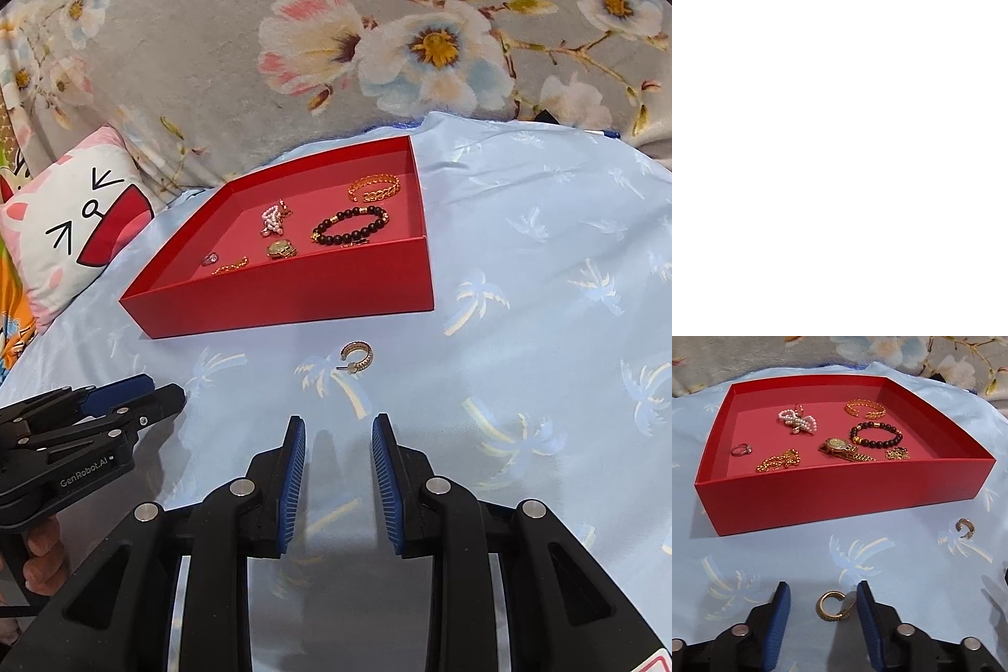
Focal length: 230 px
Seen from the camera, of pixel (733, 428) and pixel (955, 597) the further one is pixel (733, 428).
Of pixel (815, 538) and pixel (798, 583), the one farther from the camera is pixel (815, 538).
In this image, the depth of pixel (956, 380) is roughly 19 inches.
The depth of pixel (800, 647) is 4 inches.
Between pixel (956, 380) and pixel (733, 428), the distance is 22 inches.
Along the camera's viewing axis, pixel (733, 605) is 4 inches out.
